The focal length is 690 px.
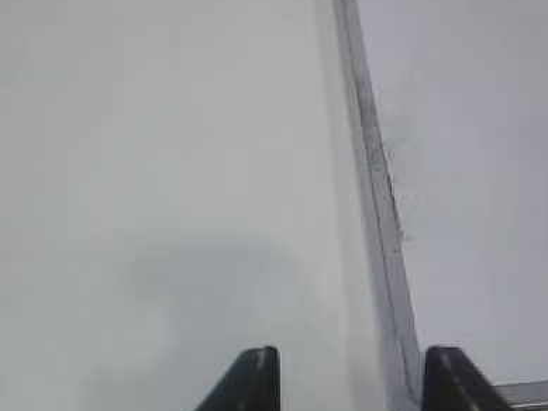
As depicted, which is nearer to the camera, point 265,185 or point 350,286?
point 350,286

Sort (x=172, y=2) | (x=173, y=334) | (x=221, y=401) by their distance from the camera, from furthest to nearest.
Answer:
(x=172, y=2) → (x=173, y=334) → (x=221, y=401)

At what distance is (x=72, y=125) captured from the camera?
49.9 cm

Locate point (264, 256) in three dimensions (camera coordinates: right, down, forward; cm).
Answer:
(-0.6, 3.0, 40.1)

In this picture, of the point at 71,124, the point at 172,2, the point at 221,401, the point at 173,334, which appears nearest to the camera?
the point at 221,401

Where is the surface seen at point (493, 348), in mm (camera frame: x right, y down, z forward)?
(111, 72, 341)

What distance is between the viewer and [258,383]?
10.0 cm

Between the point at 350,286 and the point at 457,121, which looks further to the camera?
the point at 457,121

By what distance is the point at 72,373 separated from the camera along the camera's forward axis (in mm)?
369

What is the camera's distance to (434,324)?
35.4cm

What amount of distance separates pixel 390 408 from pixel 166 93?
0.941 feet

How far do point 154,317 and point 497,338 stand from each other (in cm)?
18.3

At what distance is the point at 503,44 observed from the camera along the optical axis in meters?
0.493

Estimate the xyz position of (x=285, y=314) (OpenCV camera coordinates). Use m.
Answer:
(0.006, 0.059, 0.373)

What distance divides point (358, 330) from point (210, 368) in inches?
3.09

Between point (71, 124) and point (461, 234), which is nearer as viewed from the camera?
point (461, 234)

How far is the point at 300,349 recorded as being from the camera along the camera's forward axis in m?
0.358

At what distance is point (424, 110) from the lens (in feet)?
1.509

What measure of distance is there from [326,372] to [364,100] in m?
0.205

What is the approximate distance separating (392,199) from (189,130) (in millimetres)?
153

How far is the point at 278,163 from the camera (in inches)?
17.62

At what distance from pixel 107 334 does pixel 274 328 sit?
3.53 inches

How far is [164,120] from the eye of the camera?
0.491 m
